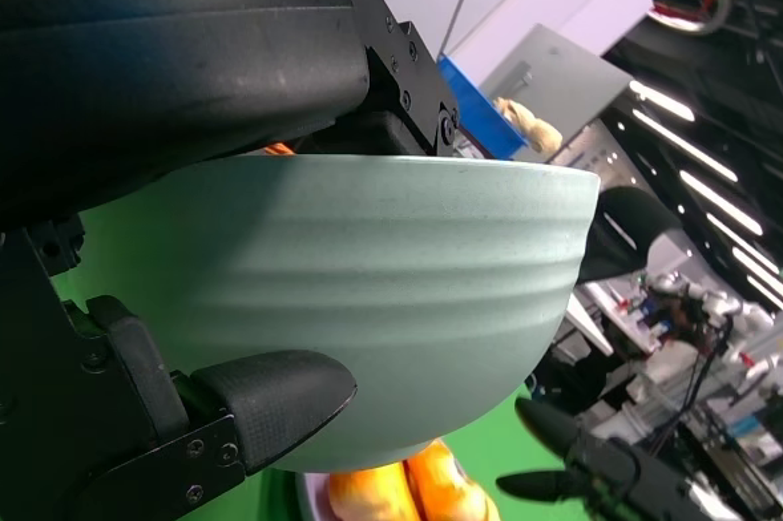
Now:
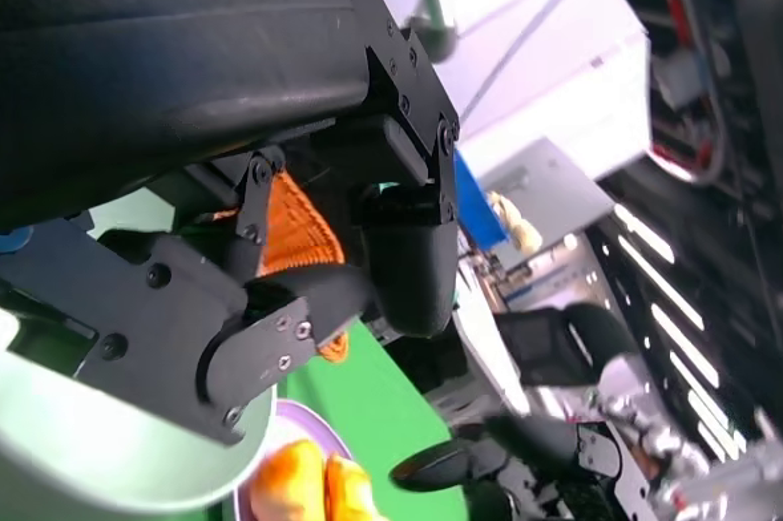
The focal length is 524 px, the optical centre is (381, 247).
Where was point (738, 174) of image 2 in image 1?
[750, 11]
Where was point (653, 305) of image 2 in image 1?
[681, 171]
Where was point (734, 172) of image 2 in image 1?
[745, 9]
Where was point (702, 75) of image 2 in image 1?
out of view
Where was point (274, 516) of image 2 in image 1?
[361, 517]
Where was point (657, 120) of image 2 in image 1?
out of view
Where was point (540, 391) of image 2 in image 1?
[588, 286]
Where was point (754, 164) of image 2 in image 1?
out of view
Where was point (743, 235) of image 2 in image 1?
[766, 74]
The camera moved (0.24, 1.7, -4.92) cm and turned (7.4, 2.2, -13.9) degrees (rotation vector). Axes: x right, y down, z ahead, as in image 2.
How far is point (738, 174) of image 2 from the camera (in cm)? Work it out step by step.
In image 1: (750, 11)
Lens distortion: small
Corrected for the turn = (750, 11) rotated by (-7.4, -2.2, 13.9) degrees = (743, 178)
Parallax in x = 743 - 738 = 5 px, too small to triangulate
Estimated depth ≈ 369.4 cm
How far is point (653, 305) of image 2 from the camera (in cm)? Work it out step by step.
In image 1: (681, 171)
Lens distortion: small
Corrected for the turn = (681, 171) rotated by (-7.4, -2.2, 13.9) degrees = (656, 309)
Parallax in y = 309 - 305 = 4 px, too small to triangulate
Estimated depth ≈ 508.3 cm
